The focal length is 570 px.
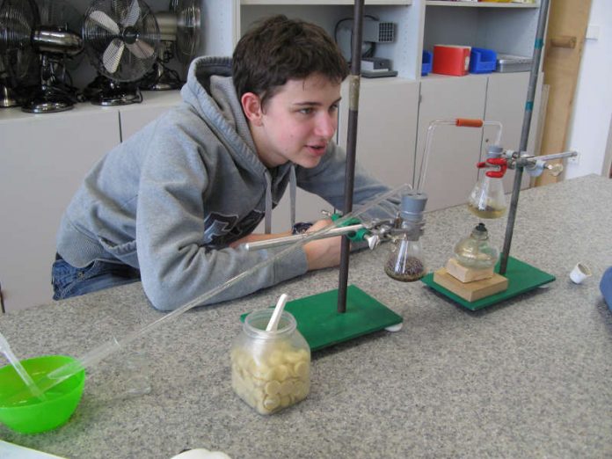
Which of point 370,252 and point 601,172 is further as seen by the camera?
point 601,172

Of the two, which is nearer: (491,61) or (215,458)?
(215,458)

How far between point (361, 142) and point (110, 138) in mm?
1183

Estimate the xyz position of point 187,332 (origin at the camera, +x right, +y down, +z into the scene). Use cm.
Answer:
(-18, 16, 88)

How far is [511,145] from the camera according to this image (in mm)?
3342

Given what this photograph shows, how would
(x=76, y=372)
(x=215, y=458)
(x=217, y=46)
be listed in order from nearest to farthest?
(x=215, y=458)
(x=76, y=372)
(x=217, y=46)

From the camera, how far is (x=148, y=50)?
2.03 metres

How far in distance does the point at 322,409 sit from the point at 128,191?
2.32 ft

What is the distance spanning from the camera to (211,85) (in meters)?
1.21

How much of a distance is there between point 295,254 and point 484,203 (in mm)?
354

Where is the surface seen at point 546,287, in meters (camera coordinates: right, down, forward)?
(0.45, 0.11, 1.06)

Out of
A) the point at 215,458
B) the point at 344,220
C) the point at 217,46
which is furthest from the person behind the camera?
the point at 217,46

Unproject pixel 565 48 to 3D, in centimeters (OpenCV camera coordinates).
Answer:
(155, -108, 338)

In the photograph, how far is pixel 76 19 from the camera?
212cm

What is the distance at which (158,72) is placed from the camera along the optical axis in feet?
7.95

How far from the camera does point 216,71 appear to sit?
128cm

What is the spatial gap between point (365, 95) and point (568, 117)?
1590 mm

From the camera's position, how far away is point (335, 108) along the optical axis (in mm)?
1132

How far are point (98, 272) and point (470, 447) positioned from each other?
875mm

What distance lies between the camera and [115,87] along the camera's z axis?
209 centimetres

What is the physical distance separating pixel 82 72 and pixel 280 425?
208cm

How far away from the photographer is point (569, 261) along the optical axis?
116 cm

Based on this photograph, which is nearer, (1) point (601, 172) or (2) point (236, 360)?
(2) point (236, 360)
